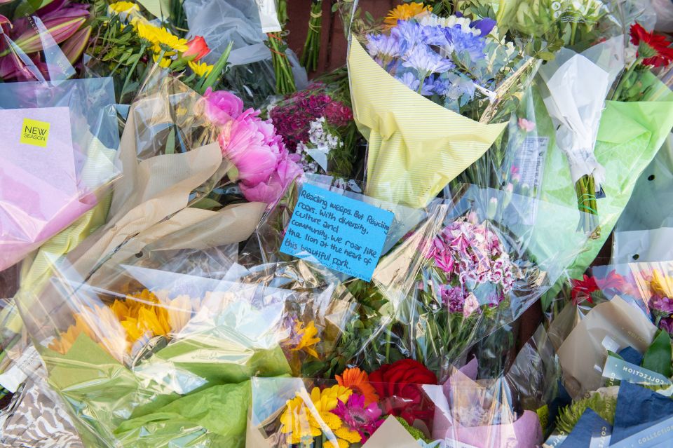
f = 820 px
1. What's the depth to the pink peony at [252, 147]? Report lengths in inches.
roughly 42.7 in
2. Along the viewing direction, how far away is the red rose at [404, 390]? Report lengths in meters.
roughly 0.990 m
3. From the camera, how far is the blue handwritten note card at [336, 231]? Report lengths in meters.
roughly 1.048 m
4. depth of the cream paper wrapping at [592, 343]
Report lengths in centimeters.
roughly 105.7 cm
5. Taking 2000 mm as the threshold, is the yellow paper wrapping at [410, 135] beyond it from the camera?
no
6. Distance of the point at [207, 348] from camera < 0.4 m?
no
